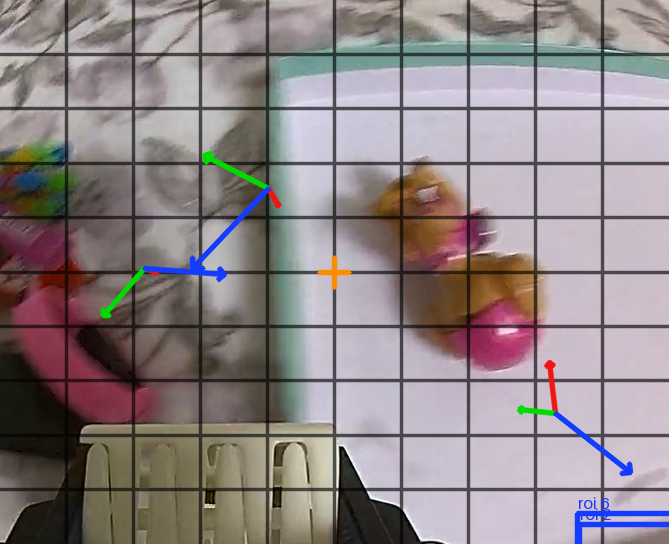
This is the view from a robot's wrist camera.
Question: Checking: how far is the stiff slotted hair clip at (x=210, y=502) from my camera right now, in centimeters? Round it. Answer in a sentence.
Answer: The image puts the stiff slotted hair clip at (x=210, y=502) at a depth of 9 cm.

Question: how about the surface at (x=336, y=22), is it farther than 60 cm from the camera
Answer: No.

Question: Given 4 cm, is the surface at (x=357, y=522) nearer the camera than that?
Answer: No.

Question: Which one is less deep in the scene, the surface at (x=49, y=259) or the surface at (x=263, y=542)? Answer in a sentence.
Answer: Measured from the camera, the closer of the surface at (x=49, y=259) and the surface at (x=263, y=542) is the surface at (x=263, y=542).

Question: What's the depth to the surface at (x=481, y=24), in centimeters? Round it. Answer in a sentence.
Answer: The camera's distance to the surface at (x=481, y=24) comes out to 26 cm.

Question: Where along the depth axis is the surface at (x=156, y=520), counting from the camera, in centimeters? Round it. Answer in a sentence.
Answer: The estimated depth of the surface at (x=156, y=520) from the camera is 8 cm.

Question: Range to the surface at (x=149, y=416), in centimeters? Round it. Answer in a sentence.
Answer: From where the picture was taken, the surface at (x=149, y=416) is about 19 cm away.

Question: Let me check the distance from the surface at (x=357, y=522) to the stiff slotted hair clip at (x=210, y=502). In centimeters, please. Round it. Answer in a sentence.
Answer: The stiff slotted hair clip at (x=210, y=502) lies at a distance from the surface at (x=357, y=522) of about 3 cm.

